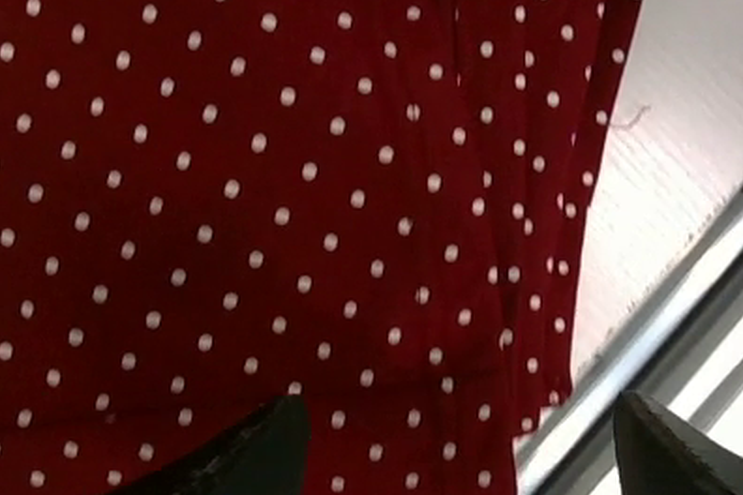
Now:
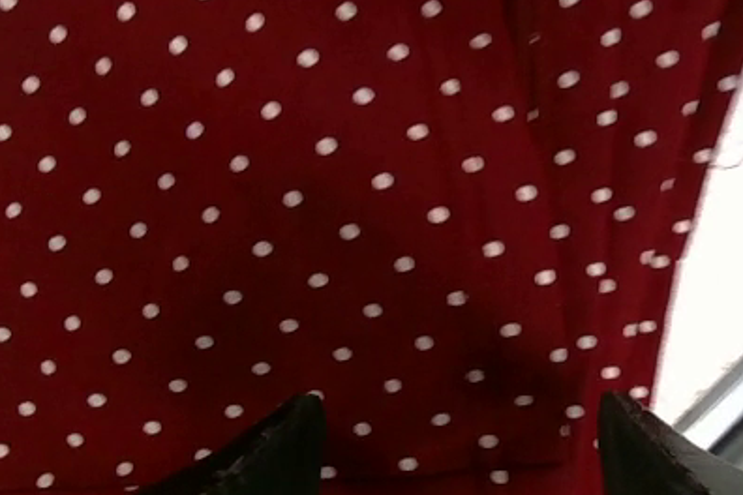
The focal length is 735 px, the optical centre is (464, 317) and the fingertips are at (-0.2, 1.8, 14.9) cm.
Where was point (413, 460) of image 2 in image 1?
[371, 372]
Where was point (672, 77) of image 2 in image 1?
[572, 49]
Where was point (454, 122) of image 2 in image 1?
[396, 78]
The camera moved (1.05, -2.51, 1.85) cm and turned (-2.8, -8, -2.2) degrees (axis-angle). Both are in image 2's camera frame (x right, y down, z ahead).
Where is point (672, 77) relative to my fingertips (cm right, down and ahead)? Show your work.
In image 1: (572, 49)
Lens distortion: small
With the camera's turn undone = (572, 49) rotated by (2.8, 8, 2.2) degrees = (695, 5)
Shift in y = 5 − 77 = -72 px
Pixels from centre = 5 − 317 = -312 px
Depth = (focal length × move down − pixels from centre × move ahead) ÷ shift = (735 × (-2.51) − (-312) × 1.85) ÷ (-72) = (-1844.85 − (-577.2)) ÷ (-72) = -1267.65 ÷ (-72) = 17.6 cm
Right of the camera = (x − centre x) × depth ÷ focal length = (672 − 464) × 17.6 ÷ 735 = 5.0 cm
Down from the camera = (y − centre y) × depth ÷ focal length = (77 − 317) × 17.6 ÷ 735 = -5.7 cm
Offset = (right, down, depth) − fingertips = (5.0, -5.7, 17.6) − (-0.2, 1.8, 14.9) = (5.2, -7.5, 2.7) cm
Would closing now pinch that exact spot? no
